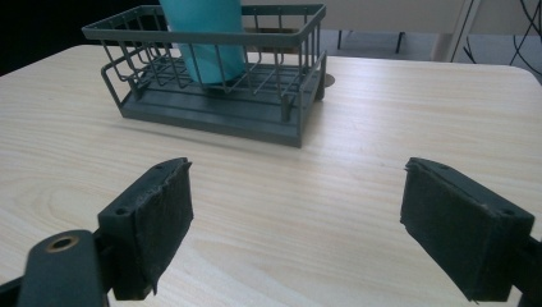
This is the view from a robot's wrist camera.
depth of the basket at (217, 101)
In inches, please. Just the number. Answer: 12.1
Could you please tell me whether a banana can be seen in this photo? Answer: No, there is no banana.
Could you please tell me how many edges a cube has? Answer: 12 edges
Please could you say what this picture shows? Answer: The picture shows a teal cup in a dark wire rack on a pale wooden-looking table, seen between two black gripper fingers.
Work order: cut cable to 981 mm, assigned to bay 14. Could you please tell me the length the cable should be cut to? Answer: 981 mm
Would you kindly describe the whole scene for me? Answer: A dark grey wire rack stands on a light wood-grain table, with a teal cup inside it. Two dark gripper fingers reach in from the left and right of the view. Some dark cables are visible in the background at the upper right.
